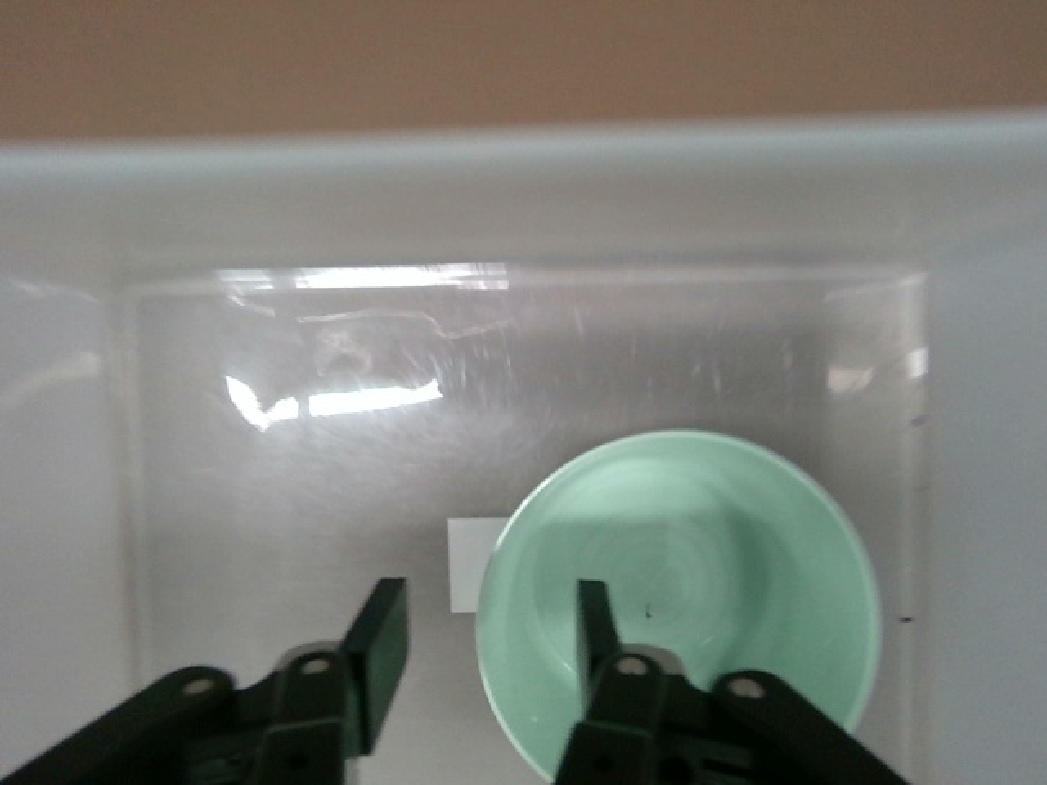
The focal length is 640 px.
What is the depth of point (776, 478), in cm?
21.4
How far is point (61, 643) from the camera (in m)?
0.220
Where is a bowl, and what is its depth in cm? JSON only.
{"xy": [720, 573], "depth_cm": 23.3}
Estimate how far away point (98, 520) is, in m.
0.227
